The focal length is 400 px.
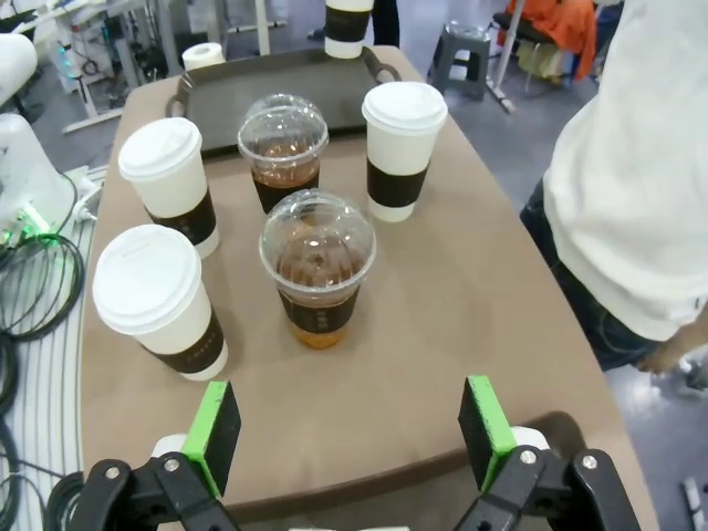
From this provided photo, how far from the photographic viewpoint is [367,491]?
1.075 feet

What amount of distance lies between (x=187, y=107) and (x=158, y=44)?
2098 millimetres

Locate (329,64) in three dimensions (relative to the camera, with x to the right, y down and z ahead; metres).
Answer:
(-0.052, -0.430, 0.735)

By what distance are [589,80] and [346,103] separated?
3118 mm

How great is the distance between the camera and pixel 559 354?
41.7 centimetres

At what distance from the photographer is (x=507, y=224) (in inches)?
20.41

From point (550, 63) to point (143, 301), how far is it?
9.755 ft

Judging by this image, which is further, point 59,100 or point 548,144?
point 59,100

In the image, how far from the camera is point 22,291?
23.20 inches

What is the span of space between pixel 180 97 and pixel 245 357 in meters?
0.508

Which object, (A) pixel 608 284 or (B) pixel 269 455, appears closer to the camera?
(B) pixel 269 455

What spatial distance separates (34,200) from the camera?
592 millimetres

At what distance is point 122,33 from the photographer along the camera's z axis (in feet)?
5.847

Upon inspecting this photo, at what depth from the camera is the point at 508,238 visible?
0.505 metres

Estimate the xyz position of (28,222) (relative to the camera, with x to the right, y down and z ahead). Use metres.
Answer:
(-0.653, -0.108, 0.605)

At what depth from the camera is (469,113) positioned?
2.170 m

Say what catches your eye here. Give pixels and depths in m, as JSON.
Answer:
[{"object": "cups", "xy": [318, 267], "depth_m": 0.282}]

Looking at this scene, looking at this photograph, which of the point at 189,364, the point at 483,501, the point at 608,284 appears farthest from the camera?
the point at 608,284
